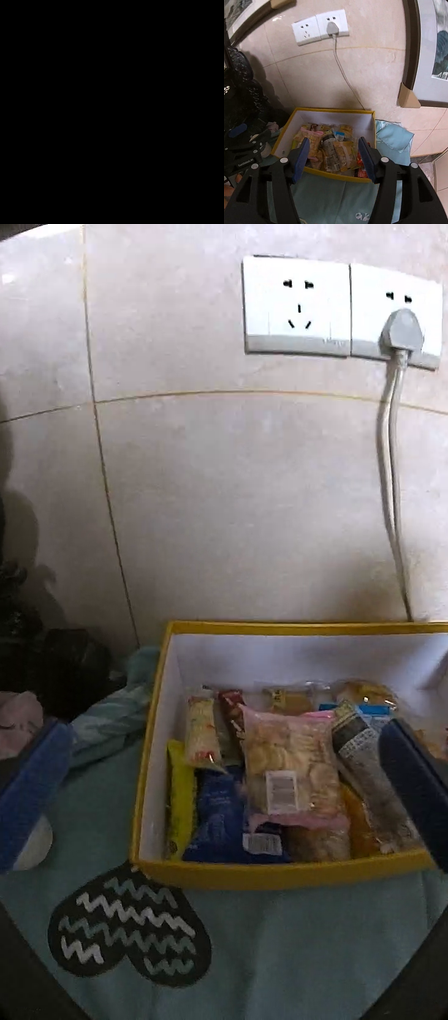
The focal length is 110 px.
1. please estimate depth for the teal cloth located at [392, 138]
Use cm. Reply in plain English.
Along the camera's viewing axis, the teal cloth located at [392, 138] is 37.9 cm out.
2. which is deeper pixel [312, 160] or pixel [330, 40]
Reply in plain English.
Of pixel [312, 160] and pixel [330, 40], the one sitting further away is pixel [312, 160].
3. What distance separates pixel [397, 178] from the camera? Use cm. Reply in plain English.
The estimated depth of pixel [397, 178] from the camera is 6.2 cm.
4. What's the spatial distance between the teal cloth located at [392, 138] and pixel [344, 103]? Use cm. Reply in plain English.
The distance of the teal cloth located at [392, 138] from pixel [344, 103] is about 25.0 cm.
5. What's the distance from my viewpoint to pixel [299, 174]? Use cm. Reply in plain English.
In camera coordinates, pixel [299, 174] has a depth of 7.4 cm.
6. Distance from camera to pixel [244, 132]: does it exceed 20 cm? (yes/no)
Yes
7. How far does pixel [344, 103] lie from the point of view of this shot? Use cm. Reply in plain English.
The camera is separated from pixel [344, 103] by 44.3 cm.
